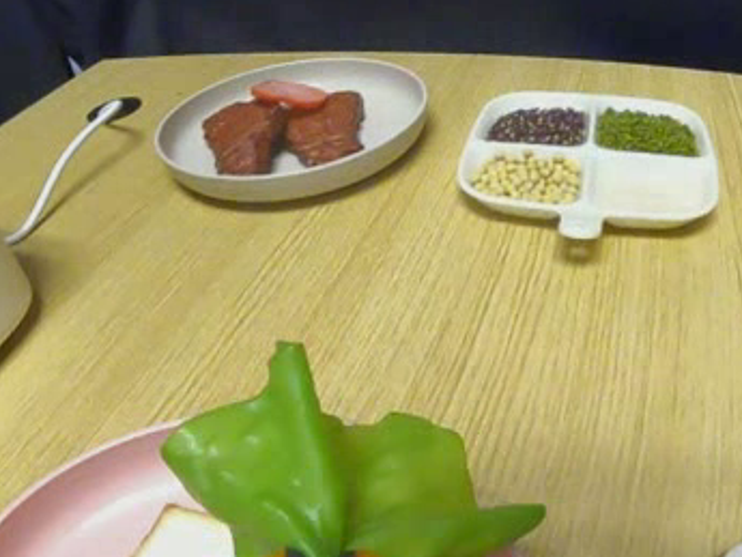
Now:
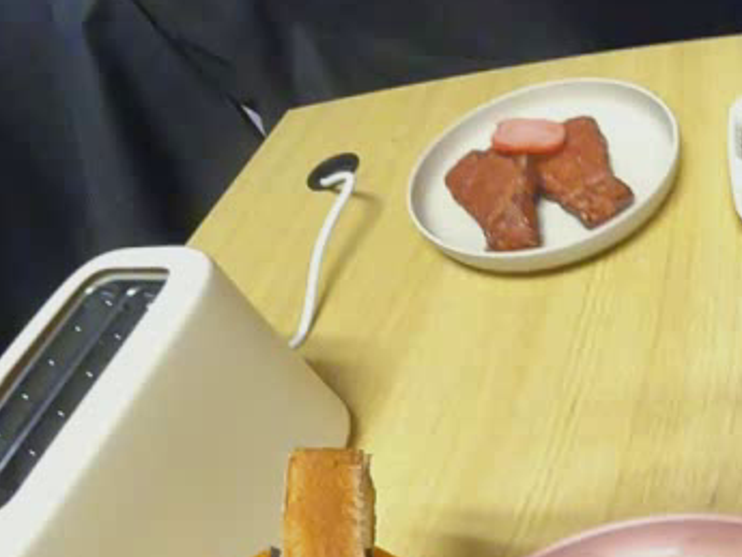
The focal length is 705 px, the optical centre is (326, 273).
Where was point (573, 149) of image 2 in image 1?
[328, 112]
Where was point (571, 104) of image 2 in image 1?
[344, 79]
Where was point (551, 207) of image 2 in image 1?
[288, 156]
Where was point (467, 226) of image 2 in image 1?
[204, 157]
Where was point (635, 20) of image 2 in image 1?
[447, 34]
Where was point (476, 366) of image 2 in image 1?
[160, 278]
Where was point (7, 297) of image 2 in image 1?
out of view
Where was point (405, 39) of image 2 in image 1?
[231, 20]
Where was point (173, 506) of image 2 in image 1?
out of view
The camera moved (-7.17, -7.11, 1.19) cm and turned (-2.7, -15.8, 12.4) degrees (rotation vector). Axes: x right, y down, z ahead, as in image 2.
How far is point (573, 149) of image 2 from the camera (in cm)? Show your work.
Match in image 1: (328, 112)
Lens distortion: too large to triangulate
Estimated depth: about 48.4 cm
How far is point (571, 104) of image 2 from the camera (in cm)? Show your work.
Match in image 1: (344, 79)
Lens distortion: too large to triangulate
Estimated depth: about 53.5 cm
